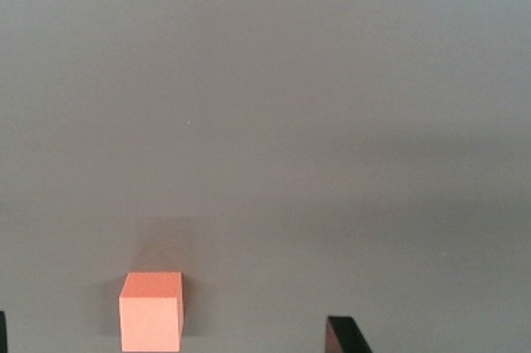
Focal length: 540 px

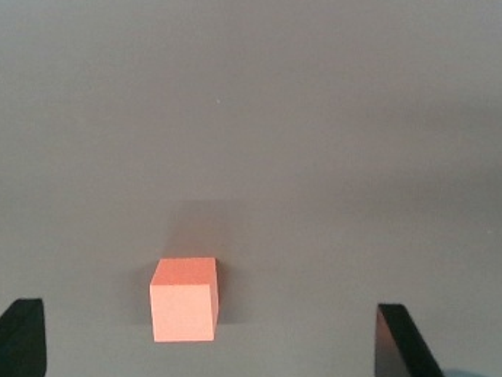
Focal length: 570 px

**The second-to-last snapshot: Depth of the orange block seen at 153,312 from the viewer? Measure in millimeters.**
around 557mm

